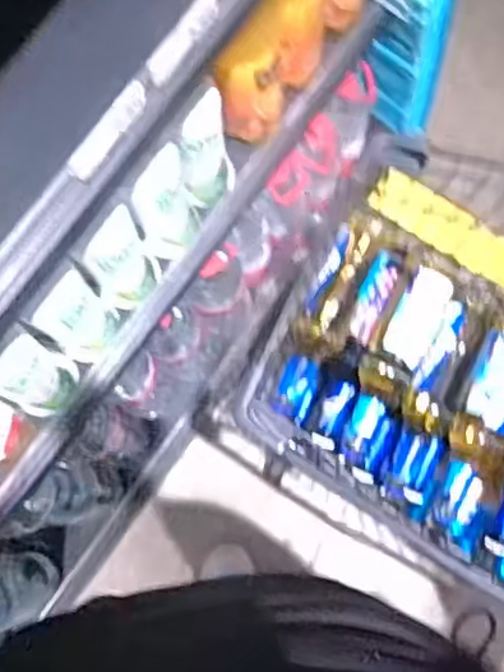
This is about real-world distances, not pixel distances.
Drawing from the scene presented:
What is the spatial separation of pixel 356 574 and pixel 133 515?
1.463 feet

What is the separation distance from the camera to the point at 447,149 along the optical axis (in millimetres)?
2019

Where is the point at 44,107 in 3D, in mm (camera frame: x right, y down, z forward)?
(-182, -201, 683)

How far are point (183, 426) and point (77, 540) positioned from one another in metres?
0.274

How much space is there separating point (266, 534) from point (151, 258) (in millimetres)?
673

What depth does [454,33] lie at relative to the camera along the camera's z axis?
193.3 cm

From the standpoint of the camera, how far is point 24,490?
0.990 metres

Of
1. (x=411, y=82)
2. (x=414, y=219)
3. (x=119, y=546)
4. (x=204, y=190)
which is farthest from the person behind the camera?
(x=414, y=219)

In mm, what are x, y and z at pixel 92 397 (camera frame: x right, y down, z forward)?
(-208, 80, 1007)

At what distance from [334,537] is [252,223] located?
647 millimetres

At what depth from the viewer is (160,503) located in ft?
4.838

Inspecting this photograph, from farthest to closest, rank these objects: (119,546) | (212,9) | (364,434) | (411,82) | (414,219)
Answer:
(414,219)
(119,546)
(411,82)
(364,434)
(212,9)

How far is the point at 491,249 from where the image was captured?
1.837 metres

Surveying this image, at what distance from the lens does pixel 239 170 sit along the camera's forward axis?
1040 millimetres

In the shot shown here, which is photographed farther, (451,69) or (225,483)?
(451,69)

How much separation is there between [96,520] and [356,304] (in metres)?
0.626

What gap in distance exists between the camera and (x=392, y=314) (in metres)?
0.902

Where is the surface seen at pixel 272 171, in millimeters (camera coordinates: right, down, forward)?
(30, -238, 1105)

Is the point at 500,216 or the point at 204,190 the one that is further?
the point at 500,216

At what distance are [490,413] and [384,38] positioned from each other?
2.061ft

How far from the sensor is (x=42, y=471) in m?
1.007

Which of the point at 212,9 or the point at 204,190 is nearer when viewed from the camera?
the point at 212,9

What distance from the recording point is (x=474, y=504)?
3.134ft
